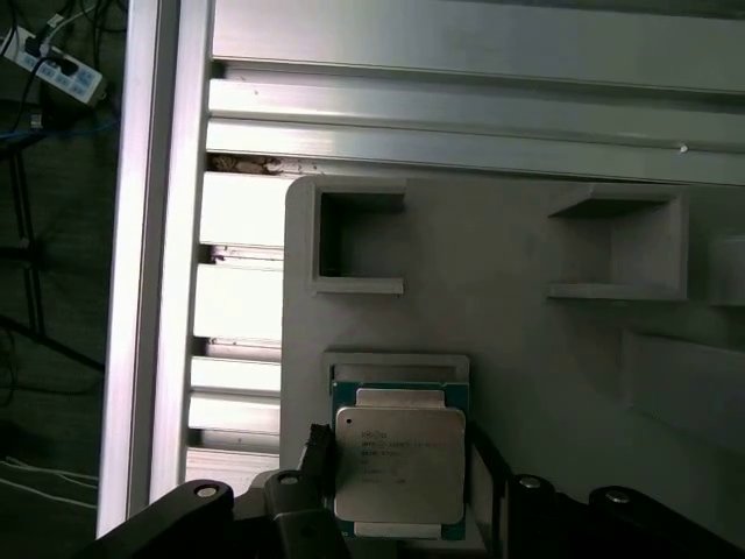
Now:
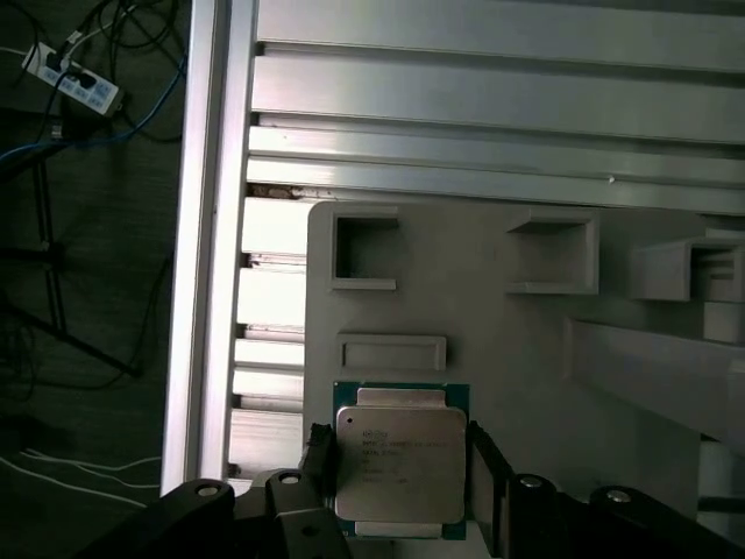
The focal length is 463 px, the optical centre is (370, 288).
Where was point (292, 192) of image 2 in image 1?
[267, 167]
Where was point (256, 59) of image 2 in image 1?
out of view
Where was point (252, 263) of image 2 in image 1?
[215, 258]
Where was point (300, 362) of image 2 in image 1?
[275, 386]
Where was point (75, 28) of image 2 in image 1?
[55, 11]
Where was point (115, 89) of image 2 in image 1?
[99, 76]
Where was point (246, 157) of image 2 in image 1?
[205, 120]
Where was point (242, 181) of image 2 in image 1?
[201, 150]
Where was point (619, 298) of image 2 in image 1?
[696, 304]
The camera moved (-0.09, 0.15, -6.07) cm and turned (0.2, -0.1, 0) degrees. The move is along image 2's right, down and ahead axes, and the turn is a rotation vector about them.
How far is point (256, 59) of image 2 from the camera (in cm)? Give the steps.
In image 1: out of view, so can't triangulate
Depth ≈ 25.7 cm
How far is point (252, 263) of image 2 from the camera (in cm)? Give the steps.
In image 1: (215, 258)
Lens distortion: small
Without the rotation = (215, 258) rotated by (-0.2, 0.1, 0) degrees = (216, 260)
Parallax in x = 216 − 252 = -36 px
Pixels from centre = 216 − 370 = -154 px
Depth = (focal length × move right − pixels from centre × move ahead) / parallax = (463 × (-0.09) − (-154) × (-6.07)) / (-36) = (-41.67 − 934.78) / (-36) = -976.45 / (-36) = 27.1 cm
